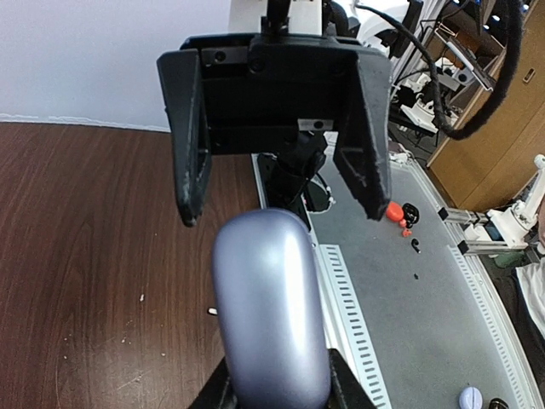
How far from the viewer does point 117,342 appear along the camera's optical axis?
27.1 cm

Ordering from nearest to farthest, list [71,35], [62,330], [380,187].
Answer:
[380,187], [62,330], [71,35]

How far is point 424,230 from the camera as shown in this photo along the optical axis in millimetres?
620

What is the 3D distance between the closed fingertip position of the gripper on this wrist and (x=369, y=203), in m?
0.069

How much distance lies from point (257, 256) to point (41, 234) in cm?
41.5

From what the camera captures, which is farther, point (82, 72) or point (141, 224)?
point (82, 72)

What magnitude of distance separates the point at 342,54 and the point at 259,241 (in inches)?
4.19

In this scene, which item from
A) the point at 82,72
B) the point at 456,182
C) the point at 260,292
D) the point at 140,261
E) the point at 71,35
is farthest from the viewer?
the point at 456,182

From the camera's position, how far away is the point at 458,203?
244.1 cm

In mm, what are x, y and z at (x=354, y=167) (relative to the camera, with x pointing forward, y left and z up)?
(136, -37, 22)

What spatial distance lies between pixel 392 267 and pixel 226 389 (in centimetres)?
49.3

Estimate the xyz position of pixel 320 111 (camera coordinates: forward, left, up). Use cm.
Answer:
(15.3, -2.3, 5.7)

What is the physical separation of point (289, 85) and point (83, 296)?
33.5 cm

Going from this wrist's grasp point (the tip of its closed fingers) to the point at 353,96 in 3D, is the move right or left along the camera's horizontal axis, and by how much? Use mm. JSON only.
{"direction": "right", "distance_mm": 34}

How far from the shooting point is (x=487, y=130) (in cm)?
214.2

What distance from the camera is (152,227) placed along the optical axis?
1.286 feet

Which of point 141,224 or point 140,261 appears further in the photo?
point 141,224

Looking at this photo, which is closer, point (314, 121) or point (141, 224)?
point (314, 121)

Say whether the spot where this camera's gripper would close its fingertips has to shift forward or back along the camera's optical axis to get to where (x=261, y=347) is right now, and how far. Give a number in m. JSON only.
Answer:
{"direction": "back", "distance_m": 0.030}

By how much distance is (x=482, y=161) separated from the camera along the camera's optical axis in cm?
219.9

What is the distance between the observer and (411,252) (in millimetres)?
550

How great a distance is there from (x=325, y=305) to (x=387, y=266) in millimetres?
169

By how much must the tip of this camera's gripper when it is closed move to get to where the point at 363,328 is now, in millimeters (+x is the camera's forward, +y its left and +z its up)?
(300, -123, -119)

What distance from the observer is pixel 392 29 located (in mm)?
355

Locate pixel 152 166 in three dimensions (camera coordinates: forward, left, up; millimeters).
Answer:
(473, 226, 83)

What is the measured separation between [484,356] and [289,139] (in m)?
0.575

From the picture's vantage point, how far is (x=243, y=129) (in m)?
0.152
